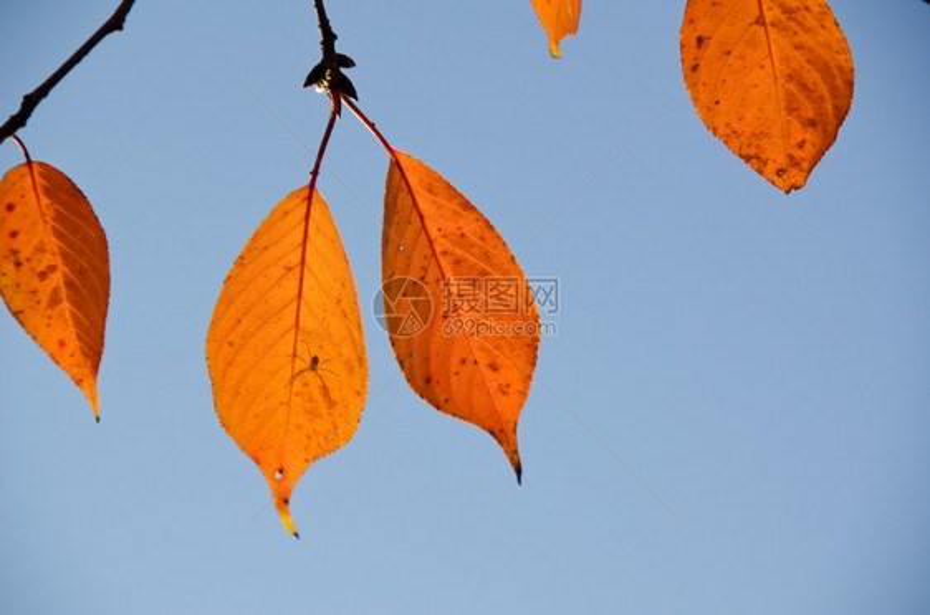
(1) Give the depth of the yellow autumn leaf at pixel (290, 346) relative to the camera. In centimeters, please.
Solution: 23.9 centimeters
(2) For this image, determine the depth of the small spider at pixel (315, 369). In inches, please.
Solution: 9.2 inches
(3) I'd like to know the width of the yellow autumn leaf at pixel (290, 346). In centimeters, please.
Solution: 3.7 centimeters
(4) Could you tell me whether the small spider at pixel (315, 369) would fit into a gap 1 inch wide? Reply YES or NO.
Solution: YES
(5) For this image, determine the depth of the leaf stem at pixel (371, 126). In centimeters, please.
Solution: 25.1 centimeters
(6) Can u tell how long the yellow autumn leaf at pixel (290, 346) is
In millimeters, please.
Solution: 81 millimeters
